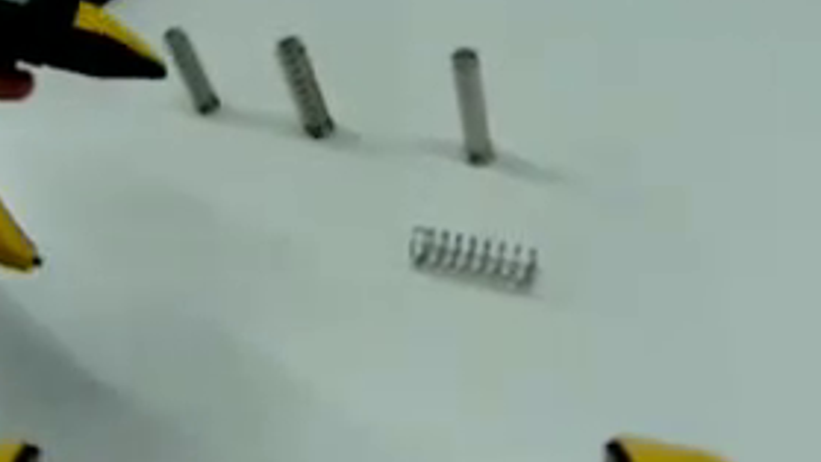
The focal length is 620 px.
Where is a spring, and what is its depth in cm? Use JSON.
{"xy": [454, 254], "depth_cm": 24.9}
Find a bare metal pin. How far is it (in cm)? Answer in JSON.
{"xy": [180, 48], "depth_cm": 35.3}
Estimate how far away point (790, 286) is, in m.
0.187
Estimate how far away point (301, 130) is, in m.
0.342
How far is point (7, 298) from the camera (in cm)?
30.6
